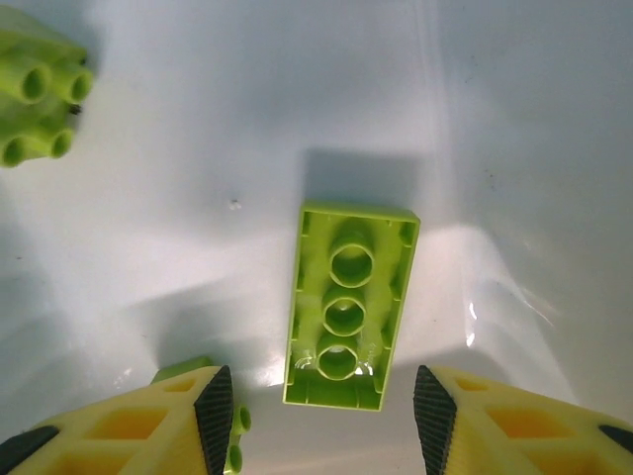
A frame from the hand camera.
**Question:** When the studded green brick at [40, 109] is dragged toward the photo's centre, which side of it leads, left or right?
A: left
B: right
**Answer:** B

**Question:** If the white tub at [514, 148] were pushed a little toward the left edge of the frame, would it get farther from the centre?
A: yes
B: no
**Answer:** B

